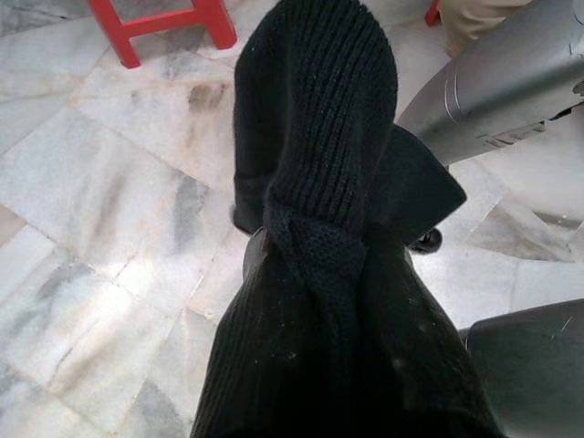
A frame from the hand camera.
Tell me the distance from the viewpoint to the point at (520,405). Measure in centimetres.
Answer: 24.7
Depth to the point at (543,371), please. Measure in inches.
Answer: 9.1
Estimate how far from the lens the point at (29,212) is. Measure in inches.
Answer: 37.6
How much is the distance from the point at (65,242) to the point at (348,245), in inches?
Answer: 40.9
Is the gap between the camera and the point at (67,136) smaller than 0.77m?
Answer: Nope
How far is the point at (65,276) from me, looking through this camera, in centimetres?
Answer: 89.9
